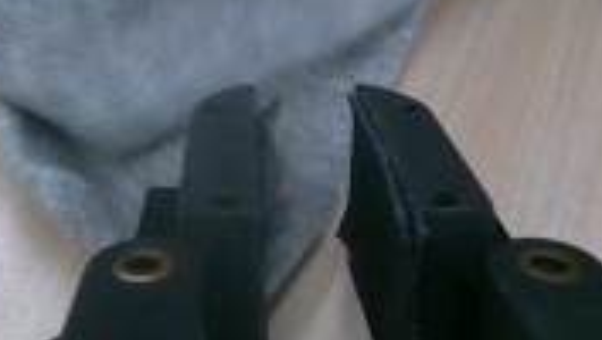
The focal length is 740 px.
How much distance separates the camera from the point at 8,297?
10.1 centimetres

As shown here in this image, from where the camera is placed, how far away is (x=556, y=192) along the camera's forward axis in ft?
0.44

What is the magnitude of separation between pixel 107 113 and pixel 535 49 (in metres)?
0.09

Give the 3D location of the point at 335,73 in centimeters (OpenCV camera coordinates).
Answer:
(0.5, -1.5, 11.1)

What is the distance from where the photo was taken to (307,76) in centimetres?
10.7

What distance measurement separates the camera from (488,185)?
130 mm

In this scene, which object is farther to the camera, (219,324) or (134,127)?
(134,127)

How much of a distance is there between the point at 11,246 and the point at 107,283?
4.5cm

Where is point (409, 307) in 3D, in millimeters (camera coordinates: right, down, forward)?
(10, 12, 70)

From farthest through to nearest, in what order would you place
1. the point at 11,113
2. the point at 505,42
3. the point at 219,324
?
the point at 505,42 → the point at 11,113 → the point at 219,324

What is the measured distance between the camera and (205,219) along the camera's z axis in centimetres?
7.1

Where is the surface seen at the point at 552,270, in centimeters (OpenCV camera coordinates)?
(2.2, 0.9, 6.7)

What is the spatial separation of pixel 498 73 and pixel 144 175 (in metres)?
0.08

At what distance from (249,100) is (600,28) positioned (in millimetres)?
92

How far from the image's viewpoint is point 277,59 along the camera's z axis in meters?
0.10

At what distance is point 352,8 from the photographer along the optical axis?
0.384 feet

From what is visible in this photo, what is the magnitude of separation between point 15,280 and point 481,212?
6.6cm

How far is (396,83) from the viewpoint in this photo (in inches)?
4.79

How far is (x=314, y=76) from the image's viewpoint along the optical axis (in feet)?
0.35

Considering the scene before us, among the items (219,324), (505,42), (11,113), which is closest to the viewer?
(219,324)

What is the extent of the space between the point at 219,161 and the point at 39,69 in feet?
0.09

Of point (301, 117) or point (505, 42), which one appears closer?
point (301, 117)
